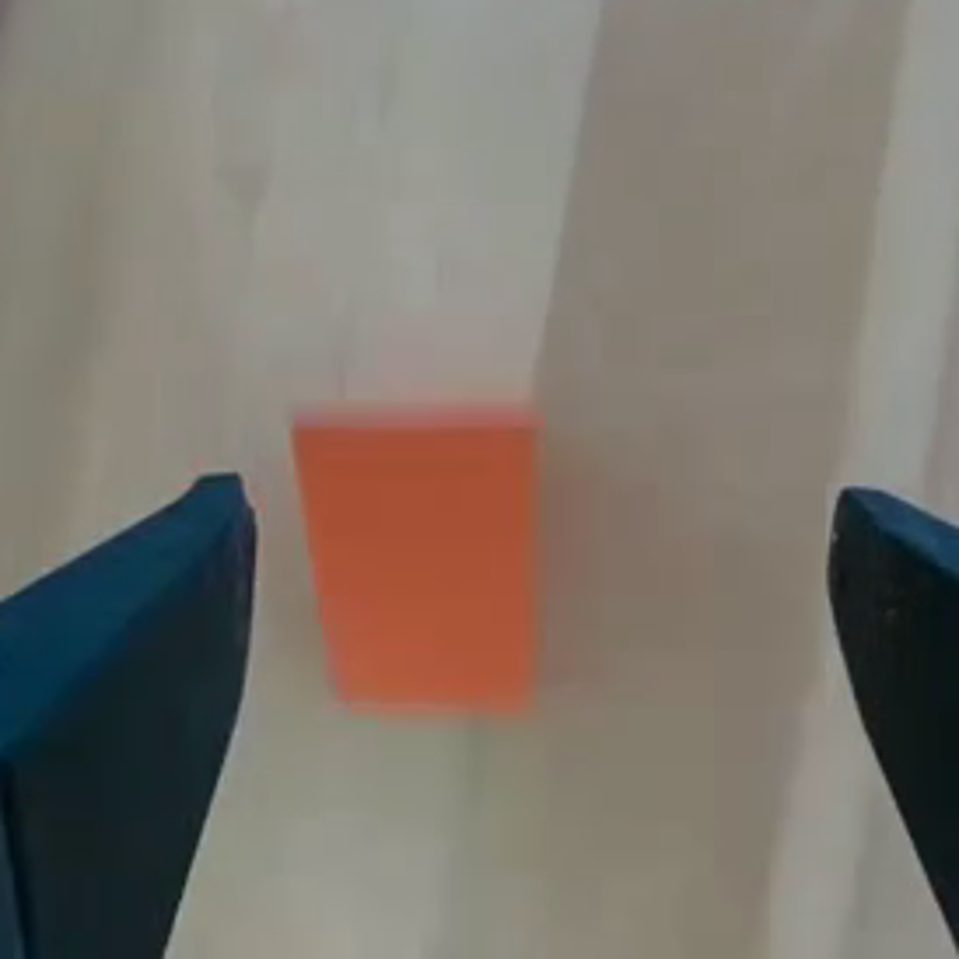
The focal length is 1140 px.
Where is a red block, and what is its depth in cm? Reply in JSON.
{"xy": [418, 558], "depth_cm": 16.2}
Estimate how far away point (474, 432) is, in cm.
15.3
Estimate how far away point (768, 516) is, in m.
0.17
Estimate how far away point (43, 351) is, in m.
0.18
